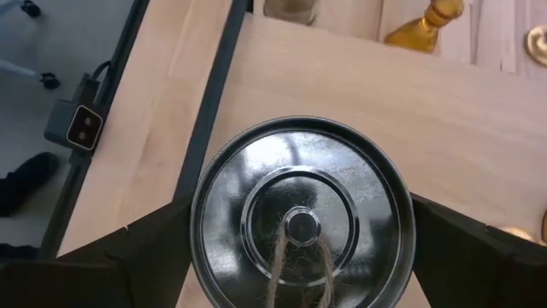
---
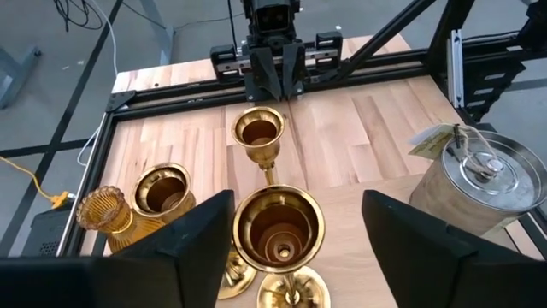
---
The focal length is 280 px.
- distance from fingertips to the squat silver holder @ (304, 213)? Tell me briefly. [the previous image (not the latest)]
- 0.7 inches away.
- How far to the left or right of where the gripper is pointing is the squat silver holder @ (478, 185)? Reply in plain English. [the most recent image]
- 5.9 inches to the right to line up with the squat silver holder @ (478, 185).
